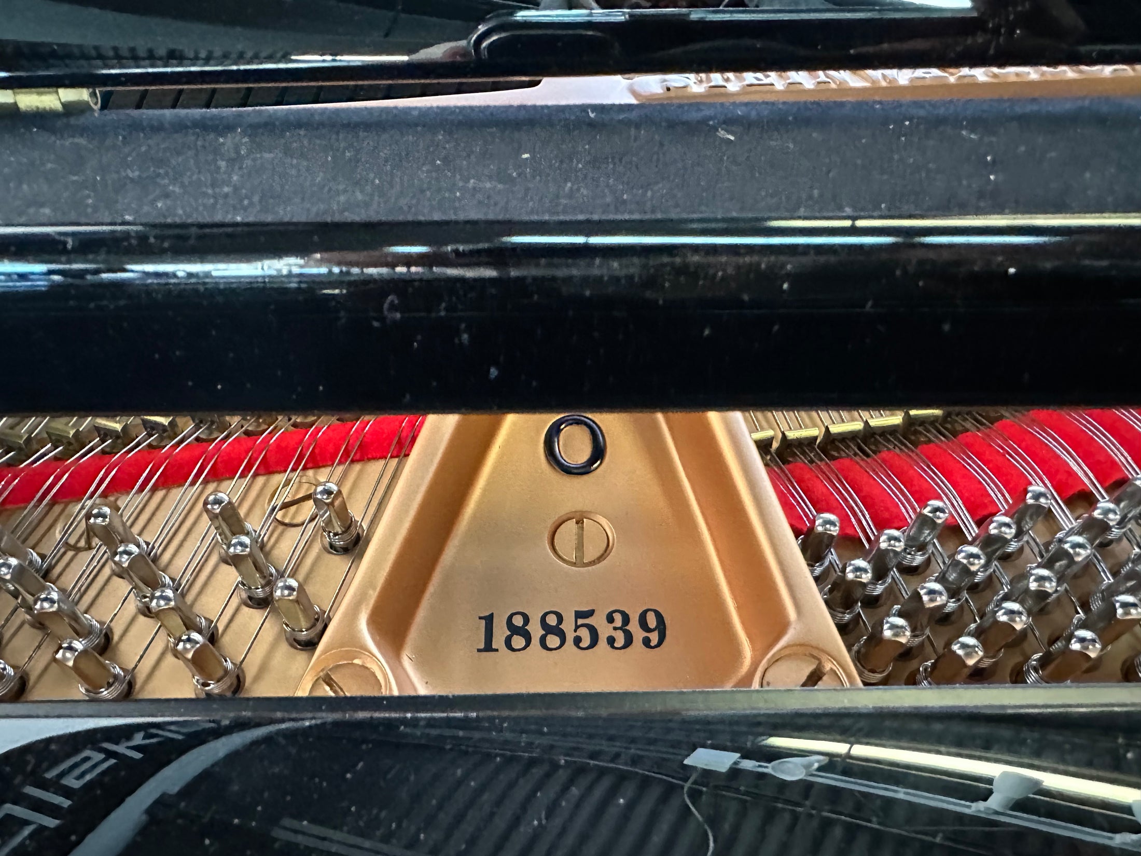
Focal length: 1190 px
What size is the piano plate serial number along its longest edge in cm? 3.7 cm
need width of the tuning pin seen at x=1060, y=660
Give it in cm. 0.8 cm
